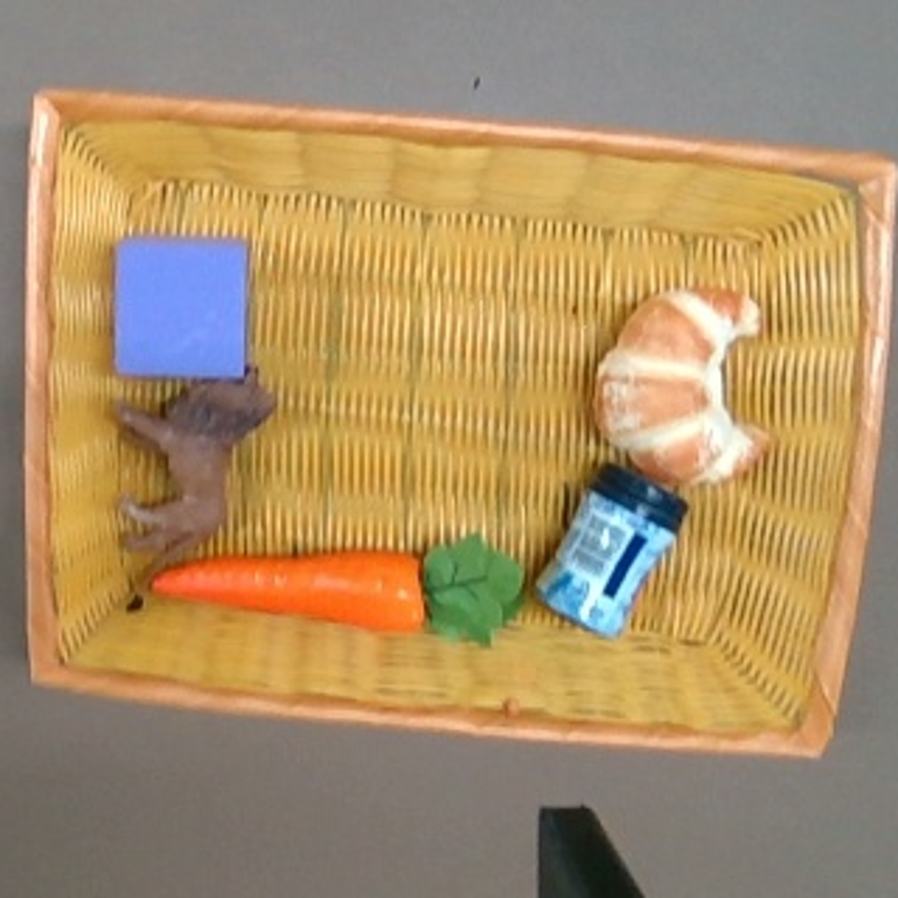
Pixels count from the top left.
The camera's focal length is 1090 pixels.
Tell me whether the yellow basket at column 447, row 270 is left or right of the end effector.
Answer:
It's right for the yellow basket at column 447, row 270.
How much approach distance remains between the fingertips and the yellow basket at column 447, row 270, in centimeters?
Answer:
Roughly 40.4 cm ahead of the tips.
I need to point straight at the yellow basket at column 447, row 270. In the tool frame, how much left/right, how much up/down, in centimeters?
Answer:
You'd move 9.2 cm to the right and 9.5 cm up.
